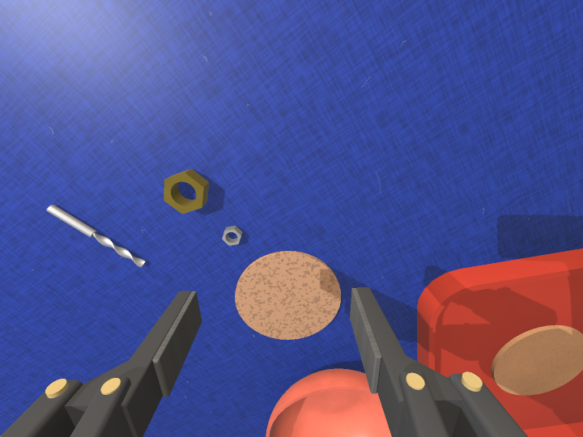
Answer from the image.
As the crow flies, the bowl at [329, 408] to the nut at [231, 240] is 22 centimeters.
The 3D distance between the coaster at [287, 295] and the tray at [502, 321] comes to 20 centimeters.
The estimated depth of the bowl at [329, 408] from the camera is 28 centimeters.
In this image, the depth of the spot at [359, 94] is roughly 17 centimeters.
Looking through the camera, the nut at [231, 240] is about 20 centimeters away.
